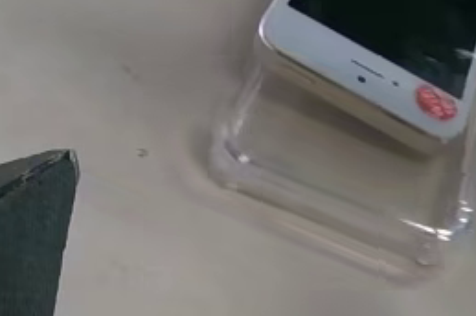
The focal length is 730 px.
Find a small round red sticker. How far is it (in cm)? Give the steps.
Pixel: (434, 101)
Edge pixels: (416, 94), (456, 114)
Span in pixels = √((456 − 416)² + (114 − 94)²) = 45 px
Actual span ≈ 1.1 cm
Depth = focal length × actual span / span in pixels = 730 × 1.1 / 45 = 17.8 cm
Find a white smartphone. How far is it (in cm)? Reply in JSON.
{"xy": [377, 22], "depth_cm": 18.2}
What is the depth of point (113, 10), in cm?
17.4
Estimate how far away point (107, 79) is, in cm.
15.9
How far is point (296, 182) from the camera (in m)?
0.16
